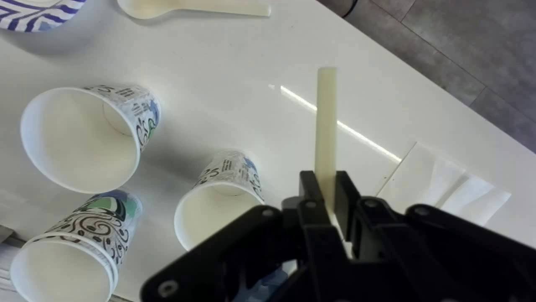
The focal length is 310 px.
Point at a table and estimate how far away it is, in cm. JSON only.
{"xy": [235, 80], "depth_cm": 34.2}
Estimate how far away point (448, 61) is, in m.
1.202
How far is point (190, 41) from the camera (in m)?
0.325
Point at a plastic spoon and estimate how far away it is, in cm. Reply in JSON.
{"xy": [326, 117], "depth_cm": 16.4}
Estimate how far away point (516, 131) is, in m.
1.322
